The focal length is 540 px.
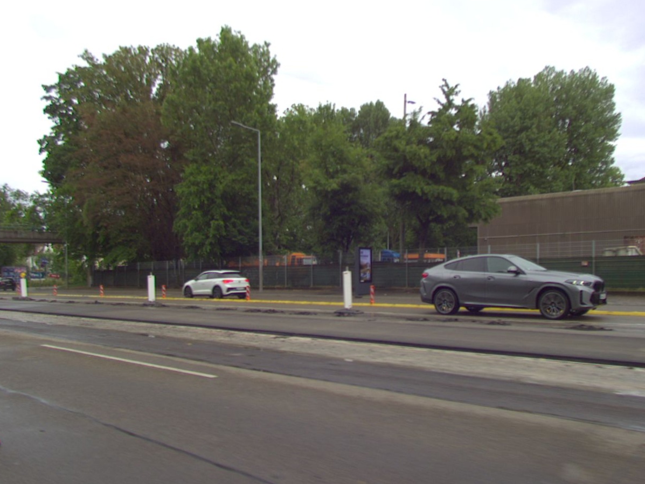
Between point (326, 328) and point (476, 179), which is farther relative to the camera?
point (476, 179)

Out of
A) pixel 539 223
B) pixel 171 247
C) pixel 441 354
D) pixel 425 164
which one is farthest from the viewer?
pixel 171 247

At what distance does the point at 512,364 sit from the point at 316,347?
12.5 ft

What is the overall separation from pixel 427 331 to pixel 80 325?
1050 cm

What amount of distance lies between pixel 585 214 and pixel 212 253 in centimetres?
2978

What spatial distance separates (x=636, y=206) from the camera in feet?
135

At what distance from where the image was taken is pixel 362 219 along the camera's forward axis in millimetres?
35578

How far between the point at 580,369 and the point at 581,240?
4019 cm

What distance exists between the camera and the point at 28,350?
1080cm

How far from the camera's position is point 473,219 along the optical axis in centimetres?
2965

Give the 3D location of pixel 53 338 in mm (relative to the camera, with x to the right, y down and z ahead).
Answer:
(-6369, 2232, 12694)

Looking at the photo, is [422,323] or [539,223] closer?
[422,323]

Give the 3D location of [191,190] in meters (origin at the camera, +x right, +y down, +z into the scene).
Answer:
(-9.55, -3.61, 39.48)

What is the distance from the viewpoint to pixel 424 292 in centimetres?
1550

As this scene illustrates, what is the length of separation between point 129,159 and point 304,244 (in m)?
31.5

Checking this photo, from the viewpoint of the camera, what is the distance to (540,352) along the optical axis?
855cm

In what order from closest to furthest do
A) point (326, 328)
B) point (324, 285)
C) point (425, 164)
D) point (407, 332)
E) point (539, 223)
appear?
point (407, 332) < point (326, 328) < point (425, 164) < point (324, 285) < point (539, 223)

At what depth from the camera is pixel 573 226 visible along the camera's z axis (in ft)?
144

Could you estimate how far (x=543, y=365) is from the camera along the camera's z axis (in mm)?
7833

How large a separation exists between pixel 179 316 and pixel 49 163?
5119 cm

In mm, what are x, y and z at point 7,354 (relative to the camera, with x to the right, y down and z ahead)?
(-6044, 2098, 10254)

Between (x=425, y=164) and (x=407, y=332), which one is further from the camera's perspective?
(x=425, y=164)

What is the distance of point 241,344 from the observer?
1110 cm
